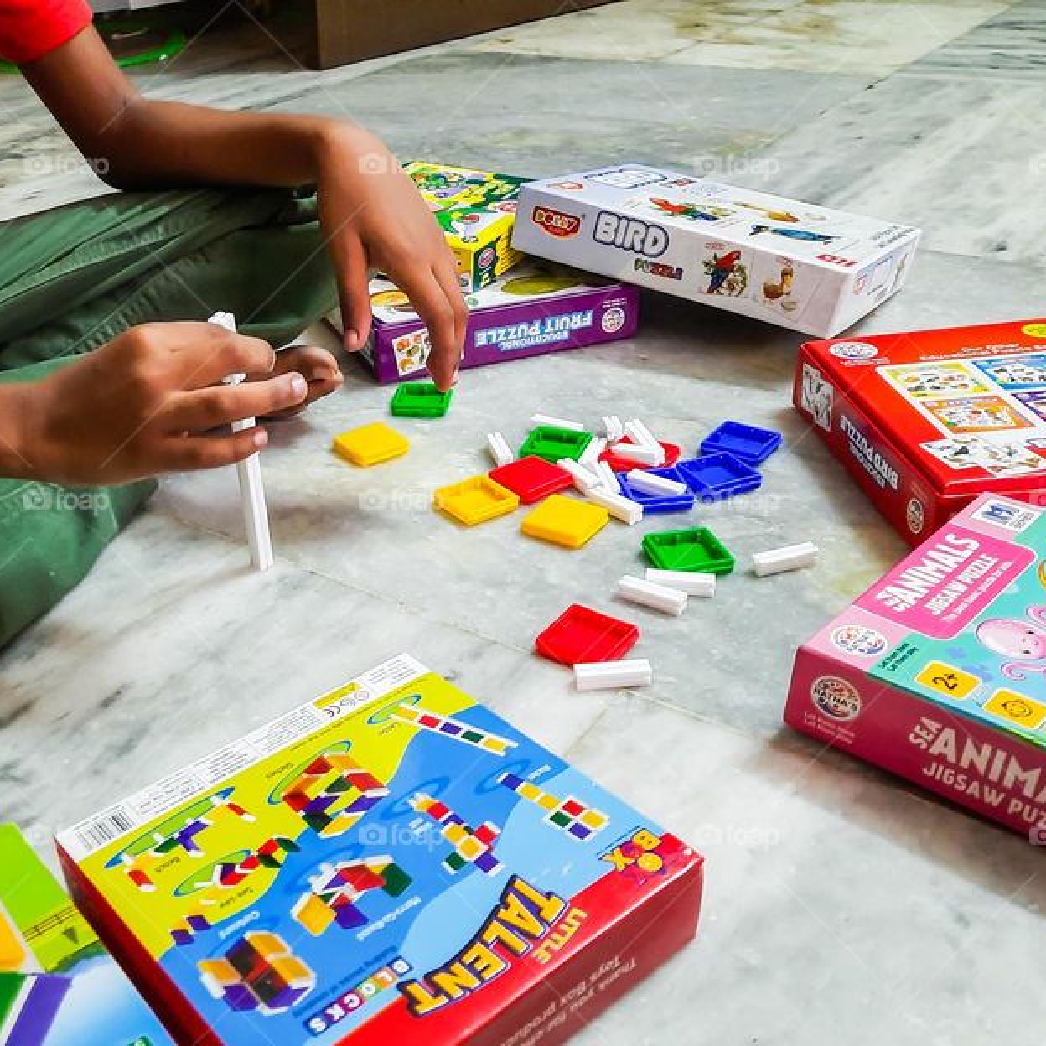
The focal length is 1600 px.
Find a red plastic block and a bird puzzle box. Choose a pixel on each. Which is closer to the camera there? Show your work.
Red plastic block: at (585, 637), depth: about 69.9 cm
Bird puzzle box: at (716, 245), depth: about 90.1 cm
Depths: 69.9 < 90.1
Closer to the camera: red plastic block
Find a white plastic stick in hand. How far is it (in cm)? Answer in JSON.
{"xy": [248, 478], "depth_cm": 74.6}
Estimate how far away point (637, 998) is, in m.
0.56
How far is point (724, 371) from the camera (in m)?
0.92
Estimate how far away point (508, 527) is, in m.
0.79
